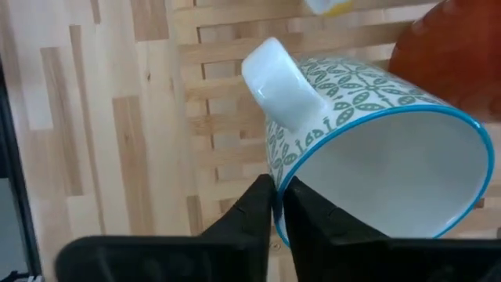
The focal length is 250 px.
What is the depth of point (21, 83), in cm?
33.5
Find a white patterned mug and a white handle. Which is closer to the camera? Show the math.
White patterned mug: at (385, 149), depth ≈ 12.4 cm
White handle: at (287, 98), depth ≈ 8.7 cm
Comparison: 8.7 < 12.4
Closer to the camera: white handle
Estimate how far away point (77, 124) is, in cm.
34.3
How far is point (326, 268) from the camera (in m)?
0.061
